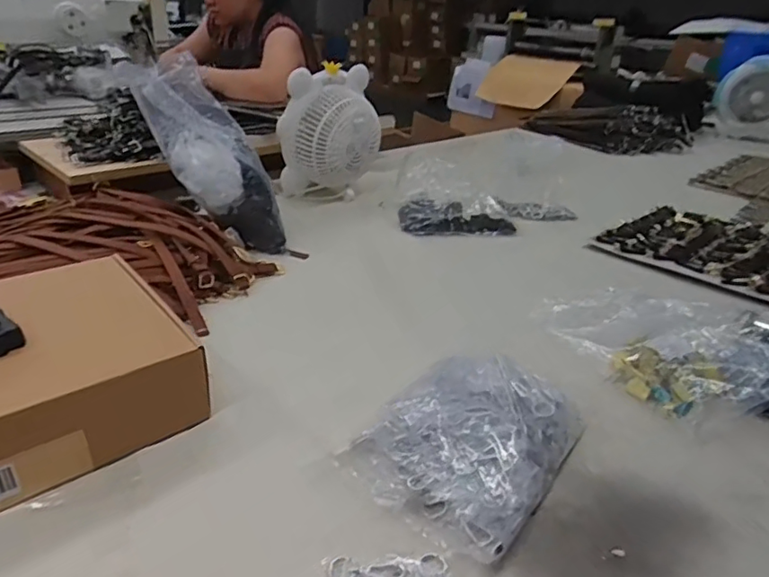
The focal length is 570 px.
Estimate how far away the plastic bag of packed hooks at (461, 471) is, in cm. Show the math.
Edges: (539, 377), (424, 534)
True size ≈ 19.3 cm
Size in the image = √((539 − 424)² + (534 − 377)²) = 195 px
Depth = focal length × true size / size in the image = 570 × 19.3 / 195 = 56.4 cm
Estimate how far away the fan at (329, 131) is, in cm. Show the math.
Edges: (330, 63), (330, 190)
True size ≈ 27.4 cm
Size in the image = 190 − 63 = 127 px
Depth = focal length × true size / size in the image = 570 × 27.4 / 127 = 123.0 cm
